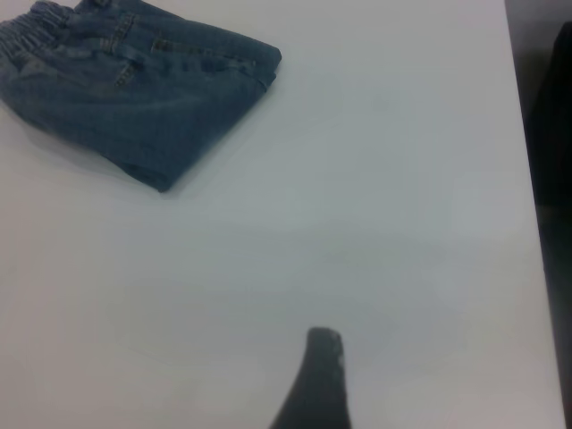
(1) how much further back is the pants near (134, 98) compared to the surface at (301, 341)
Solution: Measured from the camera, the pants near (134, 98) sit behind the surface at (301, 341) by 103 millimetres.
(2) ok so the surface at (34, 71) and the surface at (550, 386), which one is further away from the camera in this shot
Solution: Comparing the surface at (550, 386) and the surface at (34, 71), the more distant object is the surface at (34, 71).
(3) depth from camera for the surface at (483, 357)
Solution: The camera sees the surface at (483, 357) at a depth of 429 millimetres.
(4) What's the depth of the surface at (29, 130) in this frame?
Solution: The camera's distance to the surface at (29, 130) comes out to 549 millimetres.
